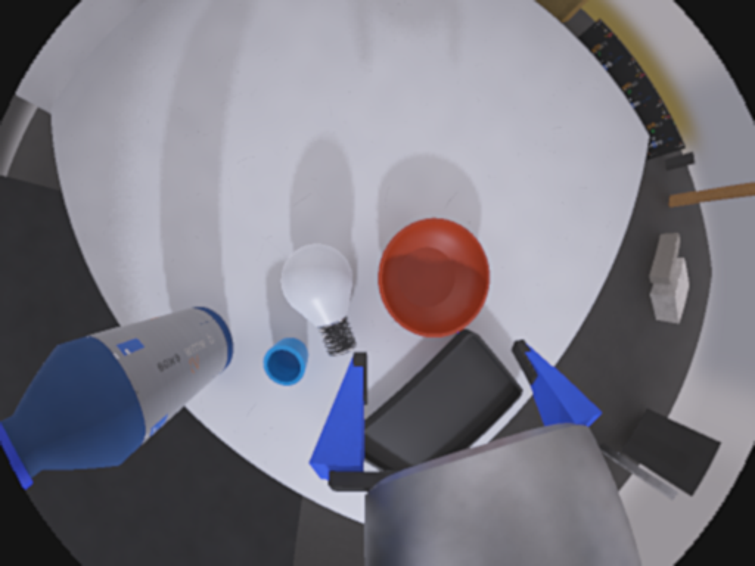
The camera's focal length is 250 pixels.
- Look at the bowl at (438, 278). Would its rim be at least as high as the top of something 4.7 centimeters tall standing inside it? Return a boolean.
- False
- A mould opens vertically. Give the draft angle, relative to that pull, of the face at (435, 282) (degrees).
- Around 90°
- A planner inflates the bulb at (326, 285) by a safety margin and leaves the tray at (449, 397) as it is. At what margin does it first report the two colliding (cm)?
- Around 6.8 centimeters
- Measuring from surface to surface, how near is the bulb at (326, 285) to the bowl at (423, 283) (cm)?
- Around 1.9 centimeters
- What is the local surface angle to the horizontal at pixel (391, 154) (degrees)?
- Around 0°
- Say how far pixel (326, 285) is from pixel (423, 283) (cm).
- Around 9.6 centimeters
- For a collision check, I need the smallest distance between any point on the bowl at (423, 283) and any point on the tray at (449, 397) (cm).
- Around 1.5 centimeters
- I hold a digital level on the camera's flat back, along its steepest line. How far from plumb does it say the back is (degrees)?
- Around 83°
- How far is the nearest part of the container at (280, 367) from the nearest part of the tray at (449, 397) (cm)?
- Around 8.0 centimeters
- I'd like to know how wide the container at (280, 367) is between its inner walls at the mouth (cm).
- Around 2.8 centimeters
